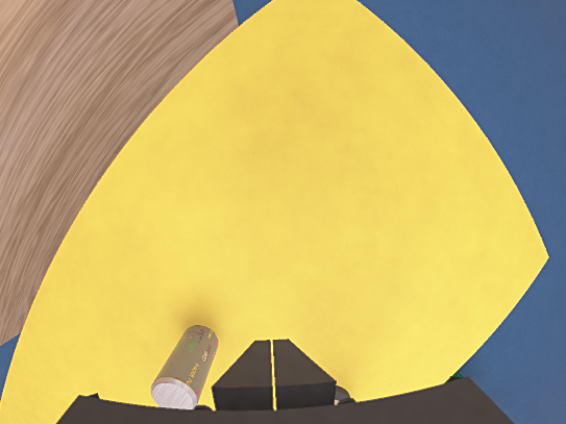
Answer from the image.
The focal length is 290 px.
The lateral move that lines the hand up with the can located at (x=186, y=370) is 9 centimeters to the left.
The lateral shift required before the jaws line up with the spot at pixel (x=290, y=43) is 3 centimeters to the right.
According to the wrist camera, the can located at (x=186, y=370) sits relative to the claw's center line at 12 centimeters down.
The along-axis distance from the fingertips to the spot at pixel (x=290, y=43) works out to 25 centimeters.
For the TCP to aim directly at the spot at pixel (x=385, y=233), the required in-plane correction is 15 centimeters to the right and 1 centimeter up.
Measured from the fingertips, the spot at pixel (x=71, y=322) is 44 centimeters away.
